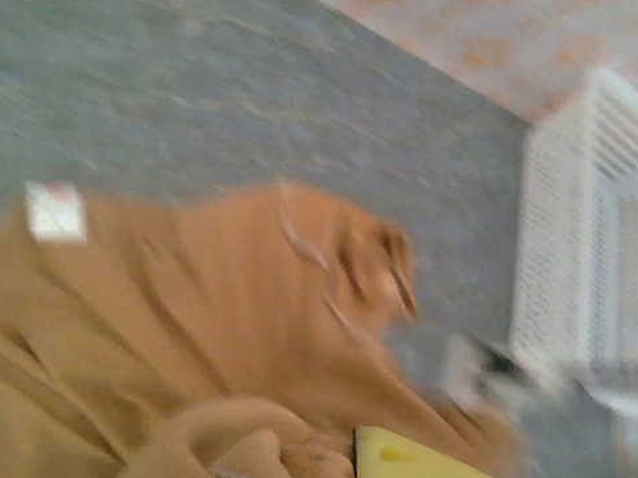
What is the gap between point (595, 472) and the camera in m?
0.580

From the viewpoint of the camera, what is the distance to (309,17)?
46.1cm

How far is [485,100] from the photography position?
1.914 feet

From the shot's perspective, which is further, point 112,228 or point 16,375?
point 112,228

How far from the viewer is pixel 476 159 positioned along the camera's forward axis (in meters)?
0.556

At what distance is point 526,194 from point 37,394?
50.5 centimetres

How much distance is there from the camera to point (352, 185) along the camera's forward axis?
1.489 ft

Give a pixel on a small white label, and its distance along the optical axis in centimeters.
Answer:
[56, 210], 30.7 centimeters

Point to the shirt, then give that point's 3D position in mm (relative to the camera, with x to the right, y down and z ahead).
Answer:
(168,331), at (-92, 57, 320)

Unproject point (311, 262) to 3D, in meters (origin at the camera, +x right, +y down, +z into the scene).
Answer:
(-0.005, 0.018, 0.393)

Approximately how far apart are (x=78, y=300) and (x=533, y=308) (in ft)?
1.354

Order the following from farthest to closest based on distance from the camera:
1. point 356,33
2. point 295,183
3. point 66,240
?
point 356,33
point 295,183
point 66,240

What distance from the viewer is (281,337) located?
0.358 meters

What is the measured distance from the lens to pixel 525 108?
24.00 inches

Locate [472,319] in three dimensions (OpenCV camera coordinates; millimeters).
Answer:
(154, 81, 508)

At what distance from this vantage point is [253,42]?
425 millimetres

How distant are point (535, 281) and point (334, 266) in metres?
0.237

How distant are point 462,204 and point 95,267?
0.359 metres

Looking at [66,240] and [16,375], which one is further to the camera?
[66,240]
